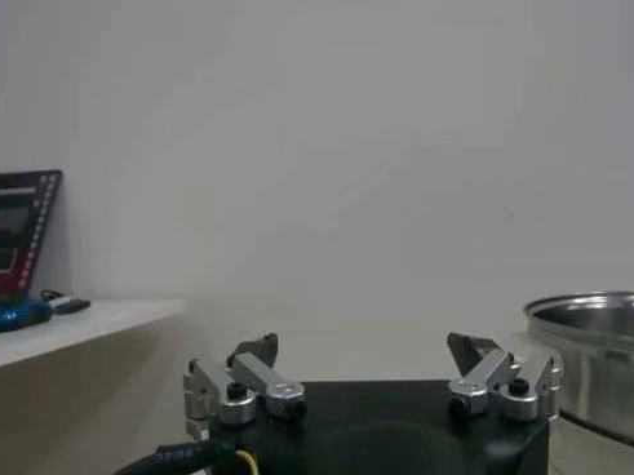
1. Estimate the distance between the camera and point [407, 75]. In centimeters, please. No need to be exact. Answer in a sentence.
The picture puts point [407, 75] at a depth of 67 cm.
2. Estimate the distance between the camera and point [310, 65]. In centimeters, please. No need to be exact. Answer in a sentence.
The picture puts point [310, 65] at a depth of 71 cm.
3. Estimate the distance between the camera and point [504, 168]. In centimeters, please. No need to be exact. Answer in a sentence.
The picture puts point [504, 168] at a depth of 65 cm.
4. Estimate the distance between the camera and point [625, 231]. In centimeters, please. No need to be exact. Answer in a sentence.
The picture puts point [625, 231] at a depth of 61 cm.
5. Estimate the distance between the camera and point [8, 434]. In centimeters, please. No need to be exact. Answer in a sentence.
The picture puts point [8, 434] at a depth of 81 cm.
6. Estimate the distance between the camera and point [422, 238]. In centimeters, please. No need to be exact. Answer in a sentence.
The picture puts point [422, 238] at a depth of 67 cm.
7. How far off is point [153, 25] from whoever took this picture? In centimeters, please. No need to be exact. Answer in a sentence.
The estimated depth of point [153, 25] from the camera is 76 cm.
